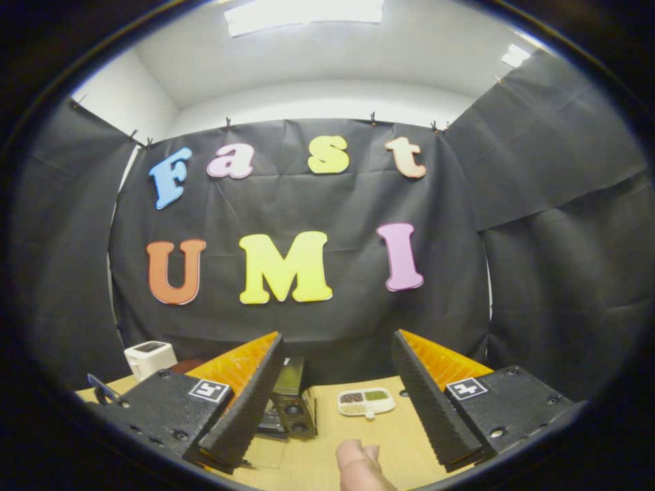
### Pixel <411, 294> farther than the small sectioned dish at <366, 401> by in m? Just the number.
0.346

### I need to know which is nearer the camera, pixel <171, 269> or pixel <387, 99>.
pixel <171, 269>

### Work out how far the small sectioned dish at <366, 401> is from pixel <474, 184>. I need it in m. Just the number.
1.159

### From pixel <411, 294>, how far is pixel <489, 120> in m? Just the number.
1.028

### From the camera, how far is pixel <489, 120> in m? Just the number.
0.661

